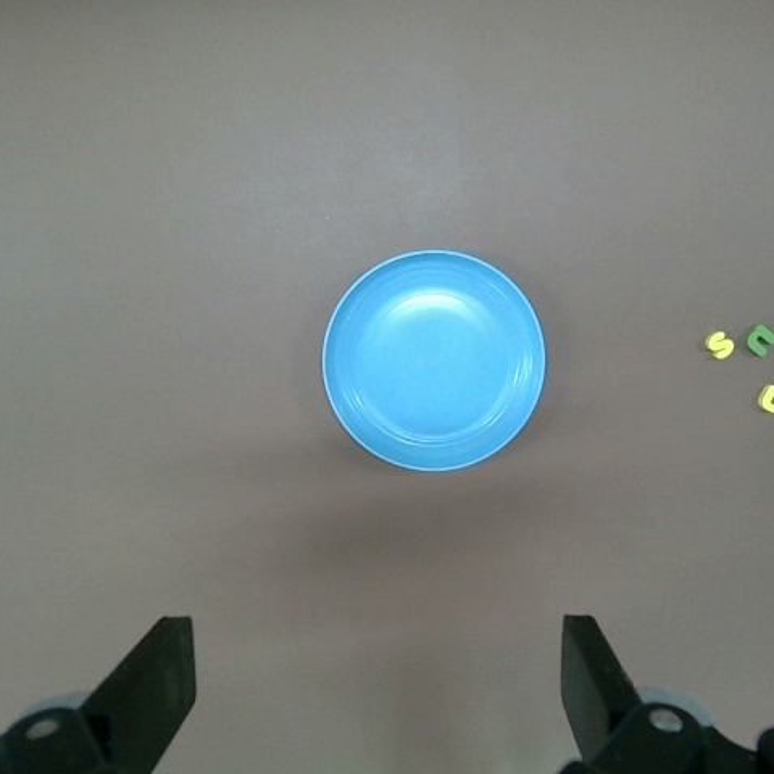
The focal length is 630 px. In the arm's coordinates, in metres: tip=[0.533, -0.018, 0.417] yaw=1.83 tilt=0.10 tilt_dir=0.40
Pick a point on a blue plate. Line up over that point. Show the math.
Blue plate: at (434, 360)
Spot straight below the gripper: (401, 376)
Error right in the picture ≈ 0.031 m
Error up in the picture ≈ 0.015 m
Picture right, in the arm's axes = (cos(yaw), sin(yaw)) = (cos(1.83), sin(1.83)) = (-0.256, 0.967)
Picture up, in the arm's axes = (-sin(yaw), cos(yaw)) = (-0.967, -0.256)
Move = error right × picture right + error up × picture up = 0.031 × (-0.256, 0.967) + 0.015 × (-0.967, -0.256) = (-0.022, 0.026) m
Goal = tip + move = (0.533, -0.018) + (-0.022, 0.026) = (0.511, 0.008) m
Length of the move = √((-0.022)² + 0.026²) = 0.034 m
Already lined up (within 0.02 m)? 0.034 ≥ 0.02, so no
